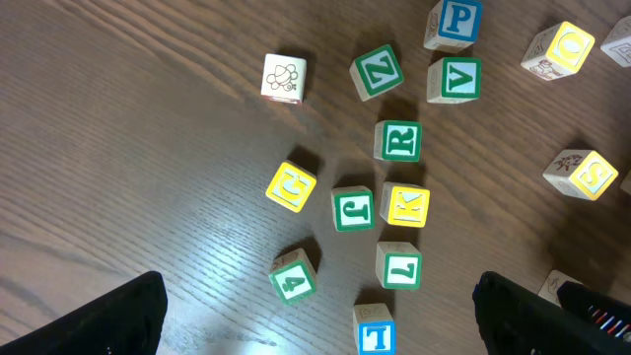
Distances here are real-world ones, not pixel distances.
- the spot at pixel (351, 312)–the spot at pixel (511, 168) distance: 191 mm
- lens-to-spot at pixel (203, 72) distance: 264 mm
- the spot at pixel (322, 264) distance from viewpoint: 283 mm
- viewer distance to the spot at pixel (348, 58): 266 mm
- measured depth of the spot at pixel (55, 72): 261 mm
- depth to the spot at pixel (342, 42): 265 mm
